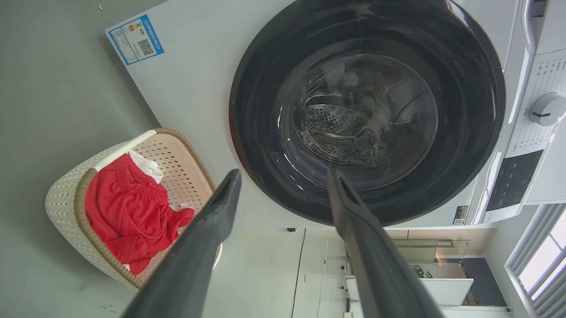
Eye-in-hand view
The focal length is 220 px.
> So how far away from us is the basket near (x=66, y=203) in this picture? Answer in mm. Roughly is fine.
About 272 millimetres
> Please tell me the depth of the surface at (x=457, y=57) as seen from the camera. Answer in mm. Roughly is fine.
About 309 millimetres
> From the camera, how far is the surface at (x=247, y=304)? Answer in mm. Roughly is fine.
About 920 millimetres
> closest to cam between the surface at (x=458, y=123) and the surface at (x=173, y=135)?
The surface at (x=458, y=123)
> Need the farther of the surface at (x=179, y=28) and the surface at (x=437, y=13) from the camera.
The surface at (x=179, y=28)
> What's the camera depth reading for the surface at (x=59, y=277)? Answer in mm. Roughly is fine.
About 337 millimetres
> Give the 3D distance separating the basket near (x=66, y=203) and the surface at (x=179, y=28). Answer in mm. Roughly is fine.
About 339 millimetres
